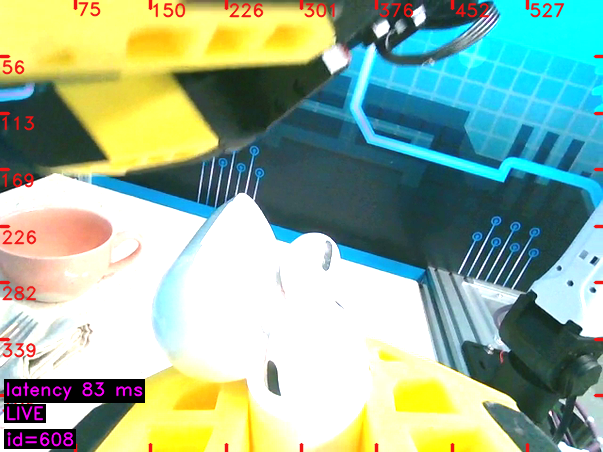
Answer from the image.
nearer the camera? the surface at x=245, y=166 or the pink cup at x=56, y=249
the pink cup at x=56, y=249

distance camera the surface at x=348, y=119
about 63.4 cm

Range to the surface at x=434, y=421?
about 5.5 cm

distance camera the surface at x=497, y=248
about 68.4 cm

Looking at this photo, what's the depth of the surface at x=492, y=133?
about 61.0 cm

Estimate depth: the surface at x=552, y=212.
about 64.6 cm

